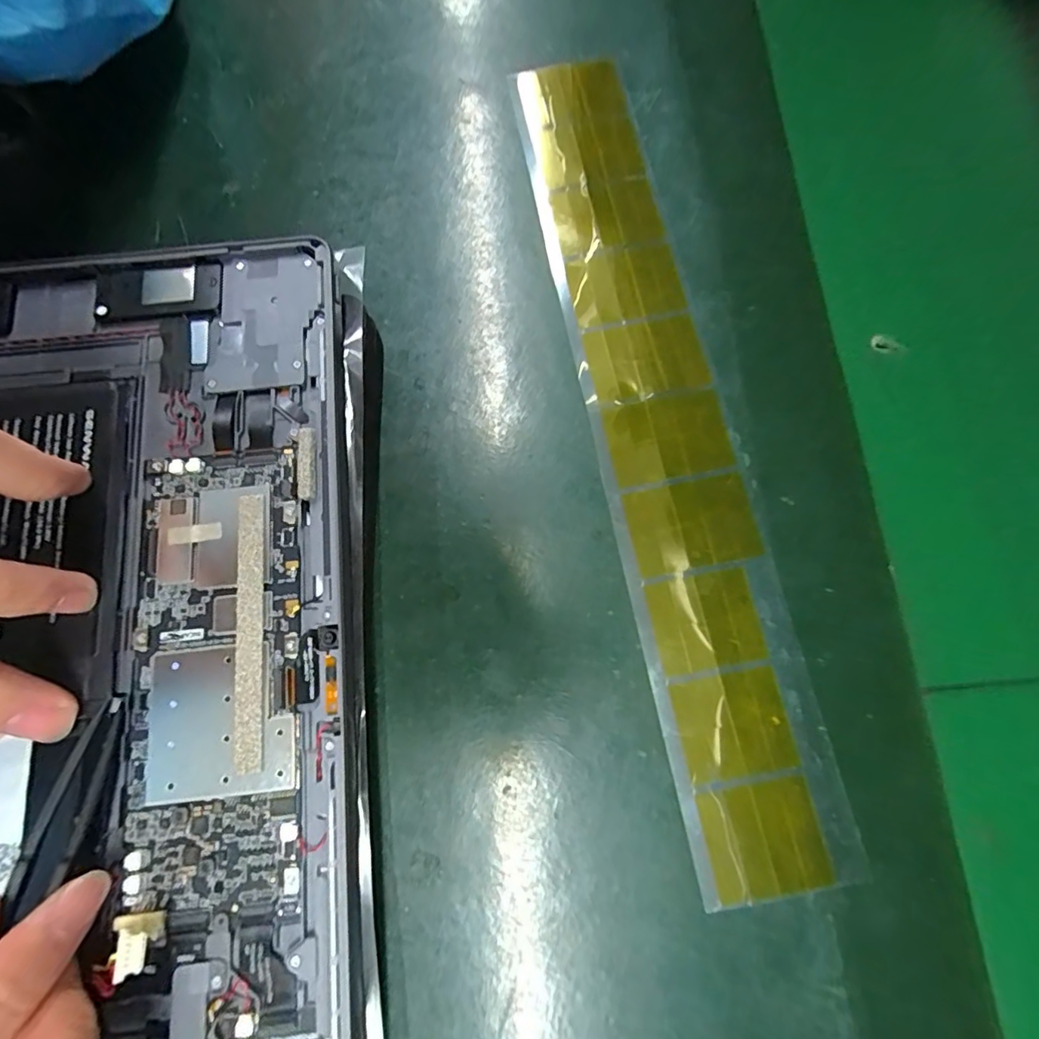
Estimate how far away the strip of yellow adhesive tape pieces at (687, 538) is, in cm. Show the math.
Edge pixels: (579, 64), (790, 894)
Actual span ~ 31.0 cm
Span in pixels = sqrt((790 - 579)**2 + (894 - 64)**2) = 856 px
Focal length ~ 500 px
Depth = focal length * actual span / span in pixels = 500 * 31.0 / 856 = 18.1 cm
